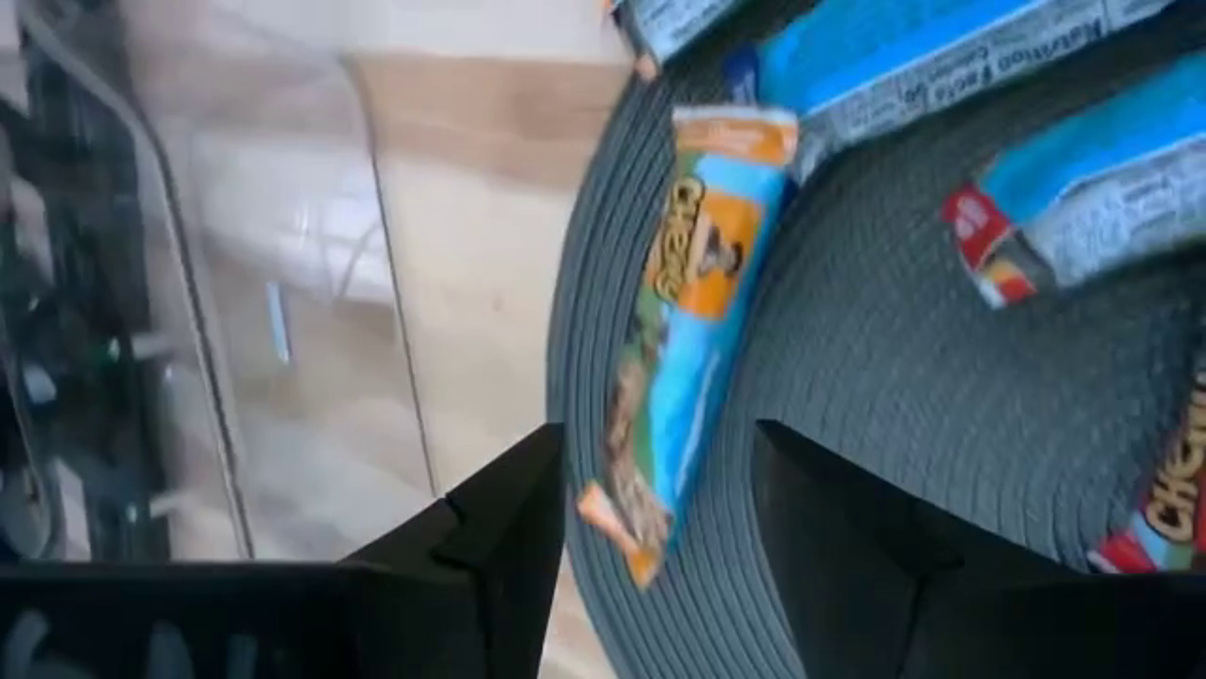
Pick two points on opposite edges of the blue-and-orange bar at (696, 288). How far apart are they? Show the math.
Real span ~ 13.6 cm
Edge pixels: (627, 567), (742, 105)
Span in pixels = sqrt((742 - 627)**2 + (567 - 105)**2) = 476 px
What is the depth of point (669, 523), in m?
0.176
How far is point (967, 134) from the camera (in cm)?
13.7
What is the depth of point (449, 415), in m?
0.244
